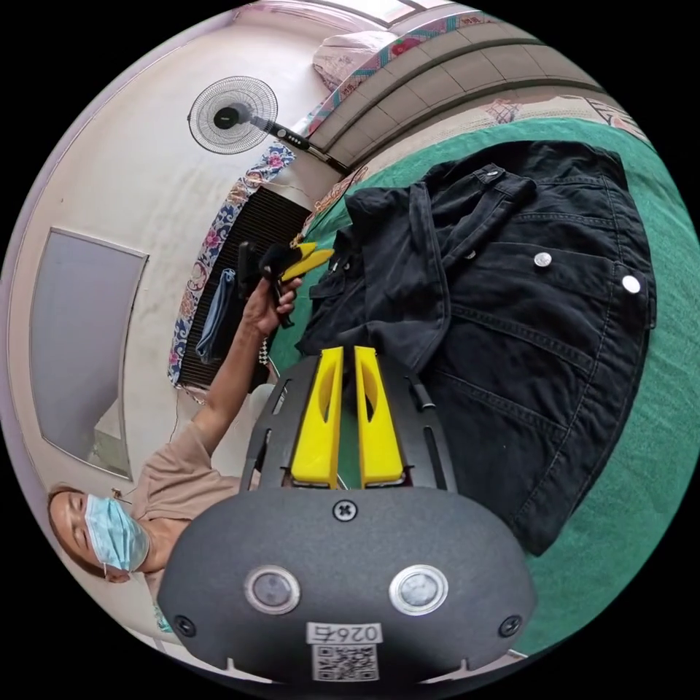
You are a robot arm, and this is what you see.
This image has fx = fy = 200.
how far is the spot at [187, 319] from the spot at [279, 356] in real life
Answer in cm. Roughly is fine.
About 138 cm

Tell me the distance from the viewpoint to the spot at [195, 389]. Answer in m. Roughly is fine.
About 1.86 m

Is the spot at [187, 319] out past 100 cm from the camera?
Yes

